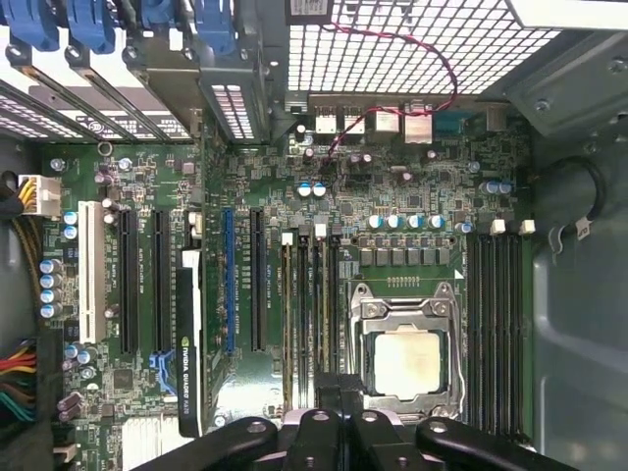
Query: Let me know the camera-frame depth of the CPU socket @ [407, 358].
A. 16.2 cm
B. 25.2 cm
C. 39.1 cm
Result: B. 25.2 cm
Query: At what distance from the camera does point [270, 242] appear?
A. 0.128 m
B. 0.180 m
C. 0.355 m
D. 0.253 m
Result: D. 0.253 m
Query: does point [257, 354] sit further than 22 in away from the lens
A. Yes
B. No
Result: B. No
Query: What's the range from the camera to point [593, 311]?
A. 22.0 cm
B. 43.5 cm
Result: A. 22.0 cm
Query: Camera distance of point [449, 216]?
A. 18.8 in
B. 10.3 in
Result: B. 10.3 in
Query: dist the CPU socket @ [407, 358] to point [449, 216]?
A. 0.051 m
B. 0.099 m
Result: B. 0.099 m
